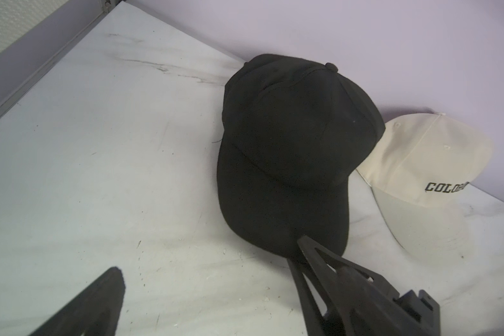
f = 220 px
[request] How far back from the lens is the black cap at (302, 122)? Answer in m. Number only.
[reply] 0.226
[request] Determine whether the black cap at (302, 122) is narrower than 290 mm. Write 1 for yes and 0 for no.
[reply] 1
